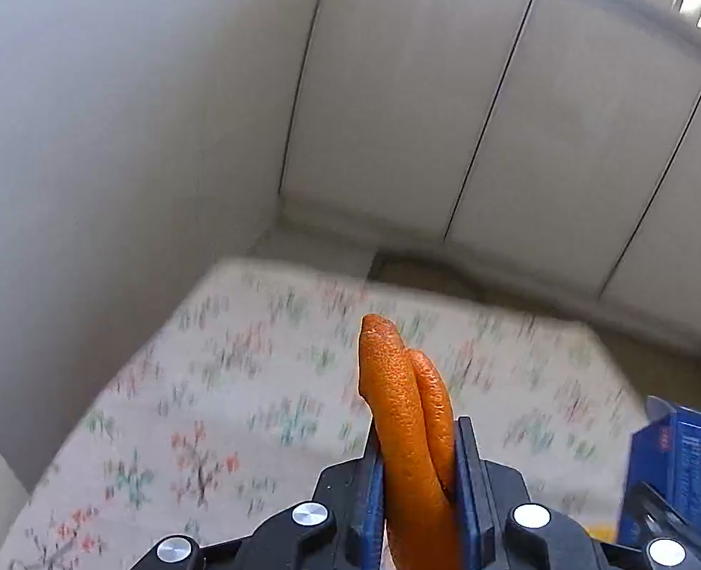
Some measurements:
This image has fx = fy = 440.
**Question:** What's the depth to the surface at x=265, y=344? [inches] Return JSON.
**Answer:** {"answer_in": 14.9}

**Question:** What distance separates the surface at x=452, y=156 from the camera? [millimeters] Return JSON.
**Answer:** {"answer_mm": 873}

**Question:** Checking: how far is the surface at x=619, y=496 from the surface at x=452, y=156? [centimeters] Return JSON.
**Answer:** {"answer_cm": 73.0}

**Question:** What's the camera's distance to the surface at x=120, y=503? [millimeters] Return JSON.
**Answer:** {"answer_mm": 238}

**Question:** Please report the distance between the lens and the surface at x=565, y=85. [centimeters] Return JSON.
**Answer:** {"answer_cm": 72.6}

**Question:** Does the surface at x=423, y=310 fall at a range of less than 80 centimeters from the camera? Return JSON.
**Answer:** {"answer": true}

